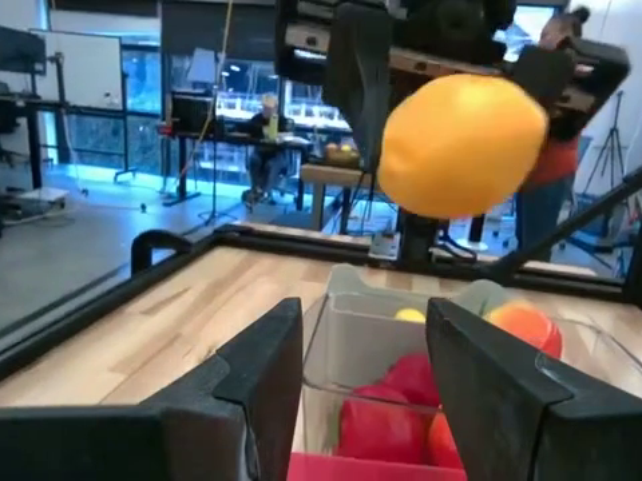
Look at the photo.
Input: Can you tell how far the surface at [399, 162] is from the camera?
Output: Depth: 169 mm.
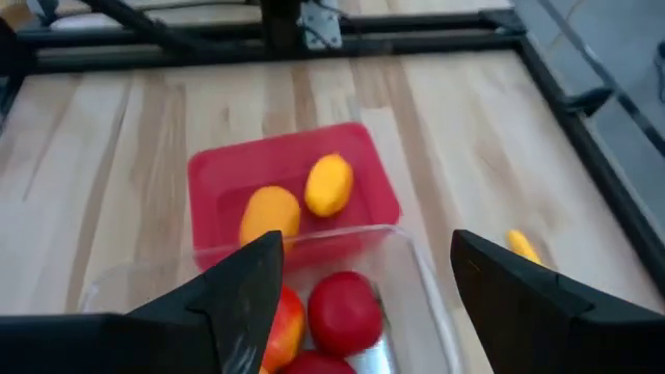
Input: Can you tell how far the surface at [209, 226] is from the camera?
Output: Depth: 342 mm.
